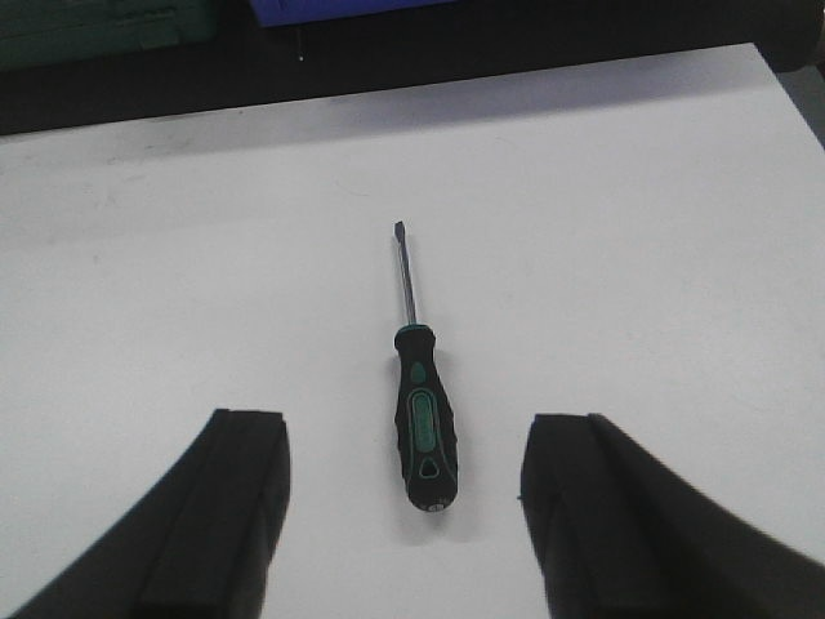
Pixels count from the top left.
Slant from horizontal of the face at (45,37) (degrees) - 89°
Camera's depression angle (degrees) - 53°
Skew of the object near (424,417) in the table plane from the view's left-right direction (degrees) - 86°
